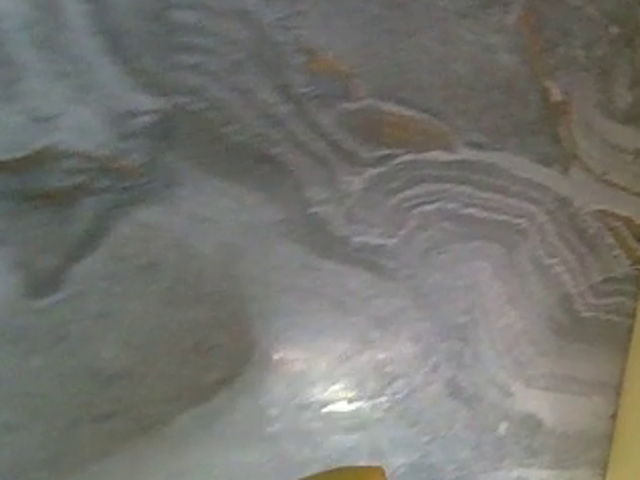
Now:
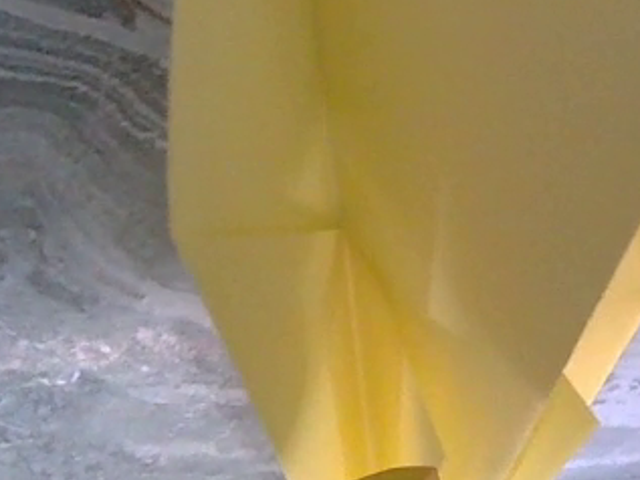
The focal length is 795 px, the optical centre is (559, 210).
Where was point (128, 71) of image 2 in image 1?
[554, 210]
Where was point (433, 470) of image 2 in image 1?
on the gripper
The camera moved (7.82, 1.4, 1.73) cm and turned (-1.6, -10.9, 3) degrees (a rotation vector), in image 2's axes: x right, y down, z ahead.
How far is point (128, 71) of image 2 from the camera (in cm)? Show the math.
In image 1: (554, 210)
Lens distortion: small
With the camera's turn undone = (554, 210) rotated by (1.6, 10.9, -3) degrees = (706, 184)
Disparity in x = 706 - 128 = 578 px
Pixels from centre = 706 - 559 = 147 px
Depth = (focal length * move right - pixels from centre * move ahead) / disparity = (795 * 7.82 - 147 * 1.73) / 578 = (6216.9 - 254.31) / 578 = 5962.59 / 578 = 10.3 cm
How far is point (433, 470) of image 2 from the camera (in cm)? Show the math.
In image 1: it moves with the camera, so can't triangulate
Depth by eye: about 8.7 cm
